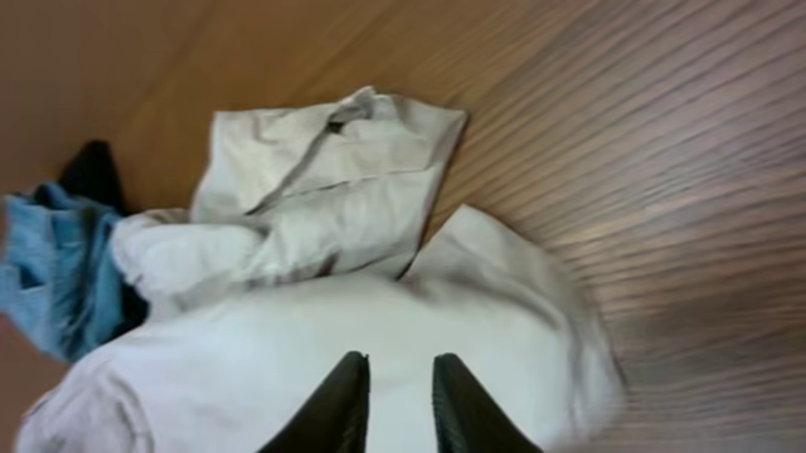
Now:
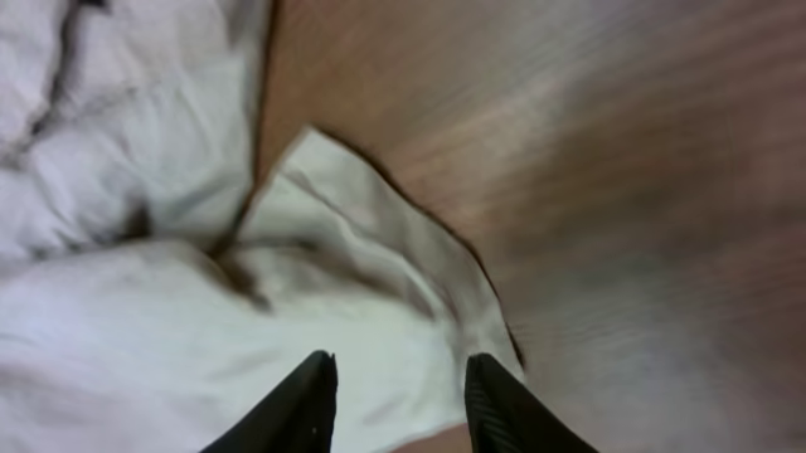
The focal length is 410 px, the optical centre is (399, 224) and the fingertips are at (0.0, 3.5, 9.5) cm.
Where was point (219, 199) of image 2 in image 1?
[392, 260]
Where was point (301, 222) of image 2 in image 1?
[449, 266]
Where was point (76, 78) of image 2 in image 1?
[303, 172]
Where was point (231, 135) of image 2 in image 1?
[411, 217]
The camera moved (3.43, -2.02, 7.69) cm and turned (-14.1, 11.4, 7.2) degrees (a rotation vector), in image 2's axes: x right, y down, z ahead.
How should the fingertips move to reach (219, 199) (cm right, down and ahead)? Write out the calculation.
In image 1: (392, 260)
Lens distortion: small
Corrected for the turn = (392, 260) rotated by (14.1, -11.4, -7.2) degrees = (307, 164)
Parallax in x = 307 - 219 = 88 px
Pixels from centre = 307 - 399 = -92 px
Depth = (focal length * move right - pixels from centre * move ahead) / parallax = (410 * 3.43 - (-92) * 7.69) / 88 = (1406.3 - (-707.48)) / 88 = 2113.78 / 88 = 24.0 cm
Right of the camera = (x - centre x) * depth / focal length = (219 - 399) * 24.0 / 410 = -10.5 cm
Down from the camera = (y - centre y) * depth / focal length = (199 - 224) * 24.0 / 410 = -1.5 cm
From the fingertips = (right, down, depth) - fingertips = (-10.5, -1.5, 24.0) - (0.0, 3.5, 9.5) = (-10.5, -5.0, 14.5) cm
Between the fingers? no
